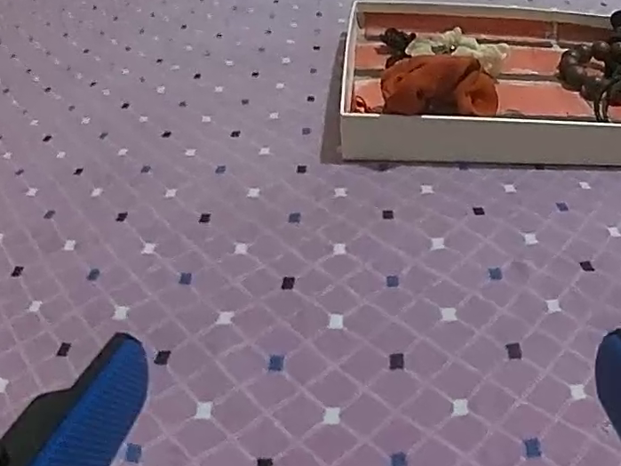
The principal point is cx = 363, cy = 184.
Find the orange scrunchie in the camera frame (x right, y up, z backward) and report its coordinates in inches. (1.9, 2.1, -13.3)
